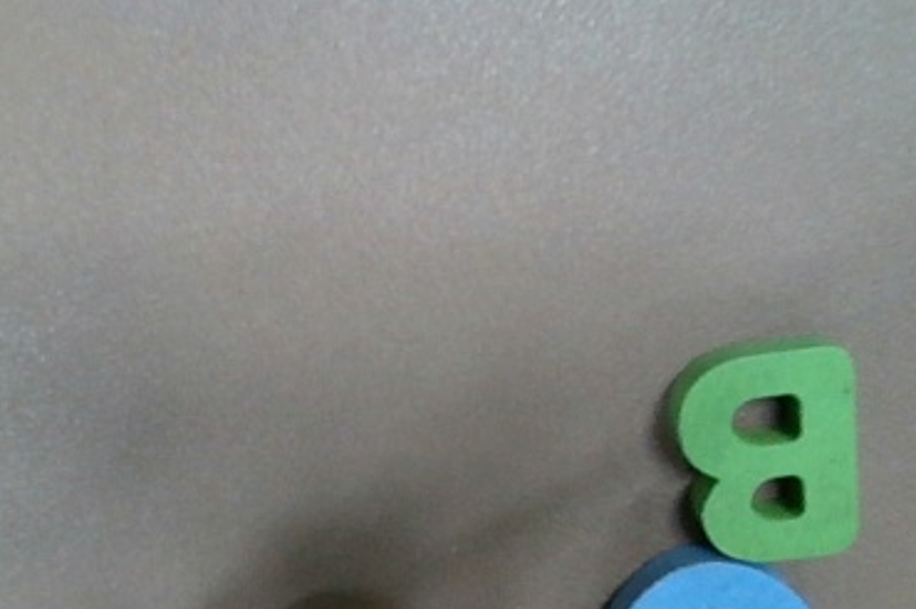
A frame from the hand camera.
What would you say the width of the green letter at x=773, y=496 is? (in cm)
2.4 cm.
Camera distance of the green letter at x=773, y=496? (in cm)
14.3 cm.
